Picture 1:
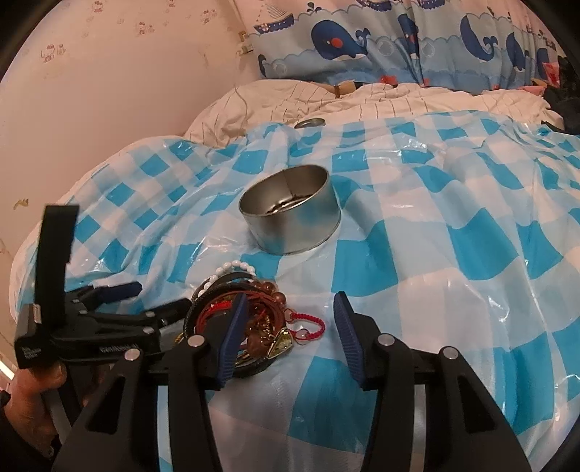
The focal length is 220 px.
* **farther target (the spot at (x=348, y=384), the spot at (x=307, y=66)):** the spot at (x=307, y=66)
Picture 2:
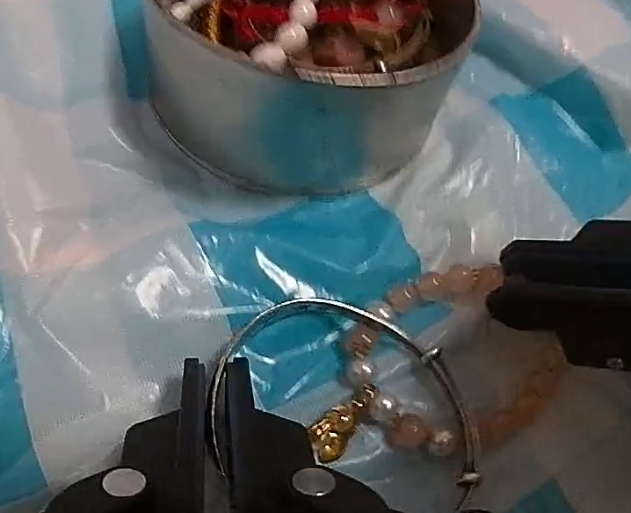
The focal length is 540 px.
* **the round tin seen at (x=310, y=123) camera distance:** 130 millimetres
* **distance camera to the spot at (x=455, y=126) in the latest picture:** 175 millimetres
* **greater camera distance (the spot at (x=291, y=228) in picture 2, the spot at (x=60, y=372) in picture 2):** the spot at (x=291, y=228) in picture 2
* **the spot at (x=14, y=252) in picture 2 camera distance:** 115 millimetres
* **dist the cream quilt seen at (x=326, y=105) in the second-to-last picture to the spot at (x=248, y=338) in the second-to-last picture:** 804 millimetres
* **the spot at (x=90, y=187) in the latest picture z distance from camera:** 140 millimetres
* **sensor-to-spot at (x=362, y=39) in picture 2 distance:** 161 millimetres
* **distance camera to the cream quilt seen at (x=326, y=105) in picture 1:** 685 millimetres
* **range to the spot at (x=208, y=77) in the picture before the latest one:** 834 millimetres
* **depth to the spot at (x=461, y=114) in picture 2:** 177 millimetres
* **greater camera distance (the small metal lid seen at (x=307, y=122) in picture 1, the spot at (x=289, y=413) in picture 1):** the small metal lid seen at (x=307, y=122) in picture 1
